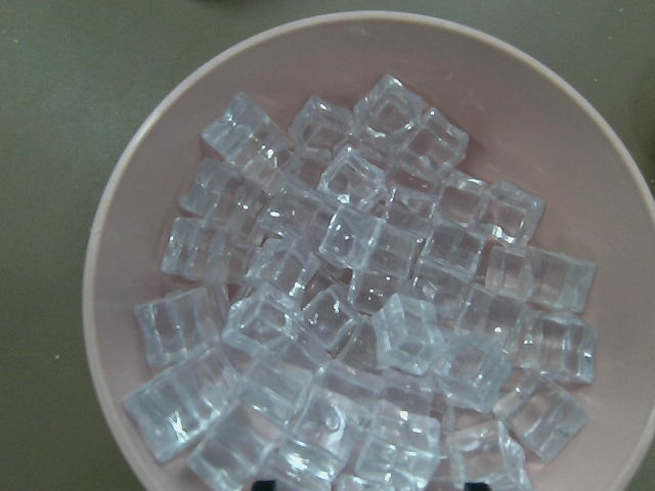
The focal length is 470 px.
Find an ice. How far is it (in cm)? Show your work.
Location: (544, 416)
Edge pixels: (517, 438), (564, 390)
Size in pixels = √((564 - 517)² + (438 - 390)²) = 67 px
Actual size ≈ 2.7 cm
Distance from the camera = focal length × actual size / size in pixels = 470 × 2.7 / 67 = 18.9 cm
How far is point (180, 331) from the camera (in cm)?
17.5
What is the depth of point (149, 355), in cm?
16.8
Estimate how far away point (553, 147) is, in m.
0.194
